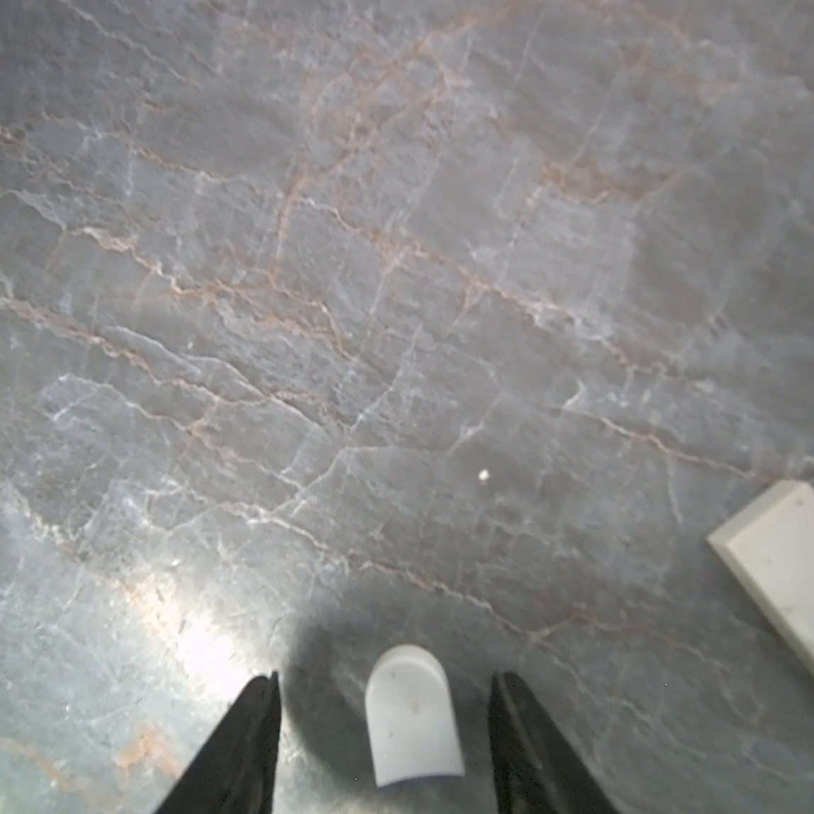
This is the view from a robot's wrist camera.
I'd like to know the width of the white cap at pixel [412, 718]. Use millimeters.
17 mm

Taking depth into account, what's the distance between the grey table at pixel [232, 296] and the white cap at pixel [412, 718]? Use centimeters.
9.1 cm

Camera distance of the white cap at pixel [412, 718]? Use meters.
0.093 m

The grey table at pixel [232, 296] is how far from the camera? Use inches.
4.2 in

